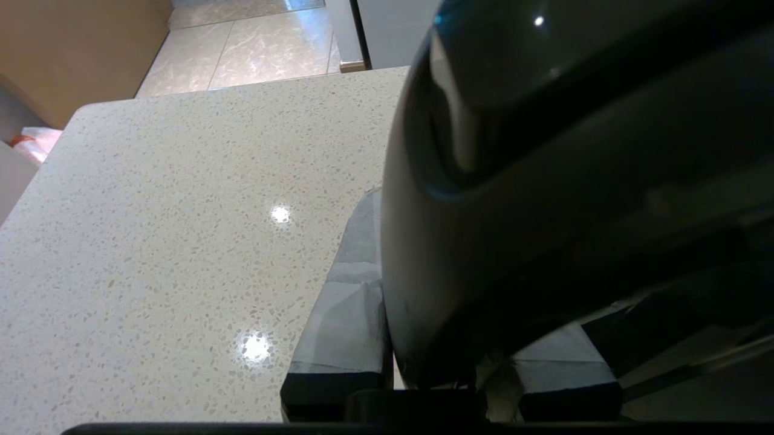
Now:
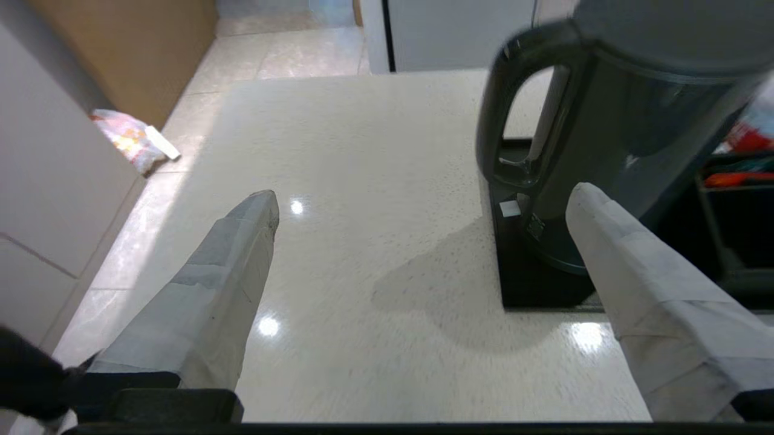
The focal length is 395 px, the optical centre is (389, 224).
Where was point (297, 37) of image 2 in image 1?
[259, 25]
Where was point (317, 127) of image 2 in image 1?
[189, 178]
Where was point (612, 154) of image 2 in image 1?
out of view
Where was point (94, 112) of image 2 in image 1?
[22, 131]
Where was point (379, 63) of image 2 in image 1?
[349, 48]
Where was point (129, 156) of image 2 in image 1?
hidden
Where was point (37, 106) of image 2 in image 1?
out of view
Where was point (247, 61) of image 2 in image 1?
[205, 57]
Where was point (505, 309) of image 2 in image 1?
out of view
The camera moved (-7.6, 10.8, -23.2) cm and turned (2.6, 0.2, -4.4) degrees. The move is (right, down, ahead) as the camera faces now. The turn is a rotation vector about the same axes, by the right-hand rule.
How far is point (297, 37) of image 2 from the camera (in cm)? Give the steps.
In image 1: (259, 25)
Lens distortion: small
With the camera's turn undone = (259, 25) rotated by (-2.6, -0.2, 4.4) degrees = (275, 38)
Shift in x = 275 - 297 = -22 px
Pixels from centre = 275 - 389 = -114 px
Depth = (focal length × move right - pixels from centre × move ahead) / shift = (395 × (-7.6) - (-114) × (-23.2)) / (-22) = (-3002 - 2644.8) / (-22) = -5646.8 / (-22) = 256.7 cm
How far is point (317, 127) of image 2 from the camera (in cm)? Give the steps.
In image 1: (189, 178)
Lens distortion: small
With the camera's turn undone = (189, 178) rotated by (-2.6, -0.2, 4.4) degrees = (192, 181)
Shift in x = 192 - 317 = -125 px
Pixels from centre = 192 - 389 = -197 px
Depth = (focal length × move right - pixels from centre × move ahead) / shift = (395 × (-7.6) - (-197) × (-23.2)) / (-125) = (-3002 - 4570.4) / (-125) = -7572.4 / (-125) = 60.6 cm
